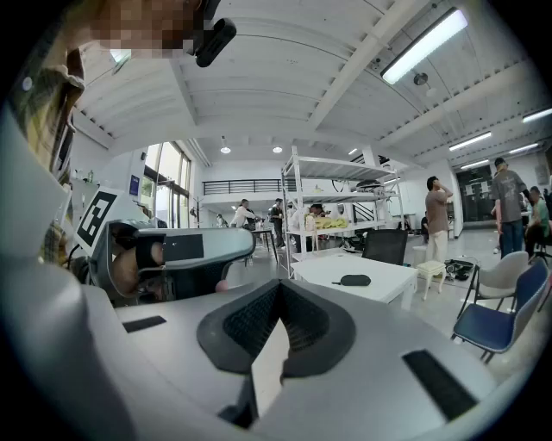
The distance from the camera to point (170, 158) is 13.7 feet.
From the camera's viewpoint, the closer of point (177, 133) and point (380, 260) is point (380, 260).
In this image, the depth of point (322, 199) is roughly 6.0 feet.
The actual distance between point (322, 199) and point (170, 158) is close to 19.6 feet.
The straight-line distance between point (380, 260) and point (177, 133) is 11.0 feet.
Point (352, 167) is at a depth of 5.6 feet.
